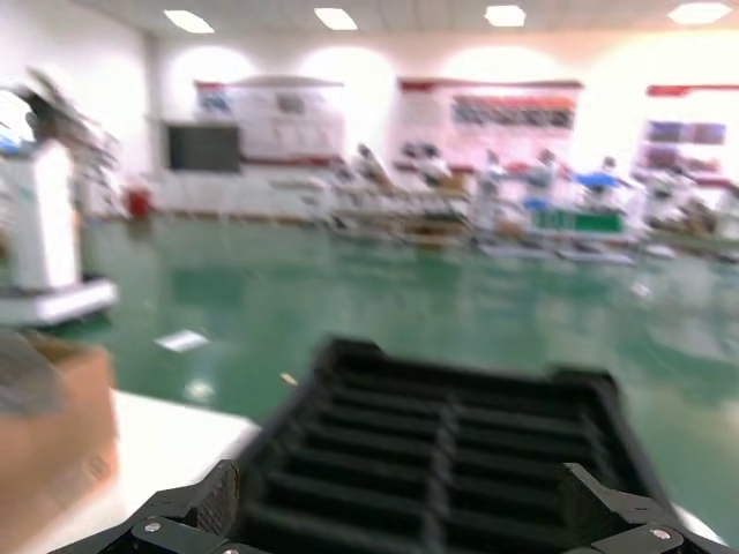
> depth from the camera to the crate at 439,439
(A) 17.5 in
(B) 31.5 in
(A)
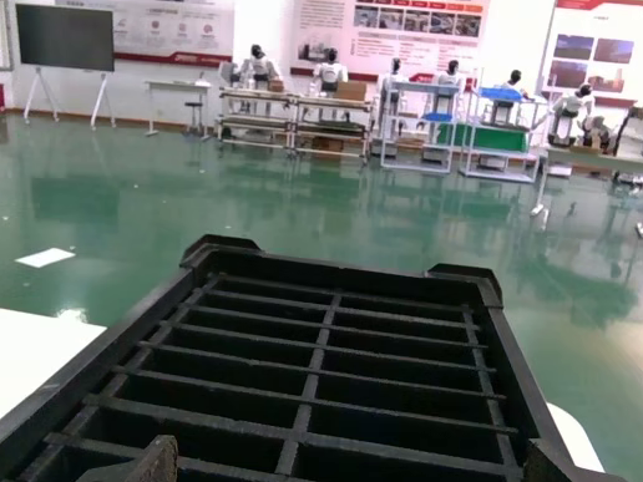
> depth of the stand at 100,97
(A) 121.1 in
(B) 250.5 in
(B)
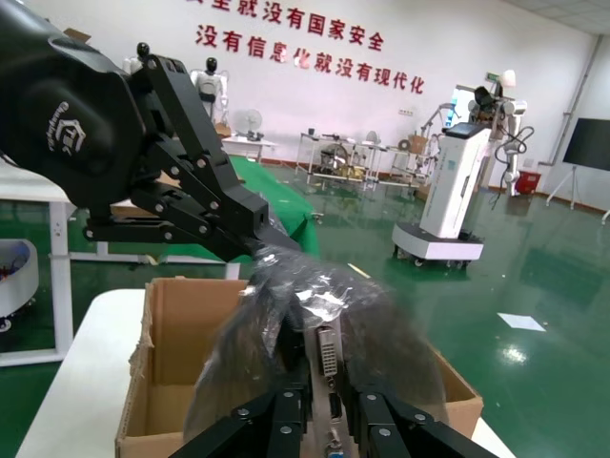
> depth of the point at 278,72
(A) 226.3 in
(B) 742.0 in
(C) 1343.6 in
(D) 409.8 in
(A)
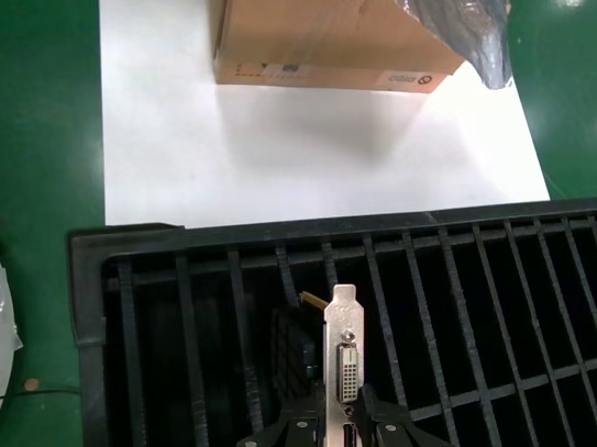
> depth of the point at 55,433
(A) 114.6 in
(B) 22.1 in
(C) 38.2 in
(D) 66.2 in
(C)
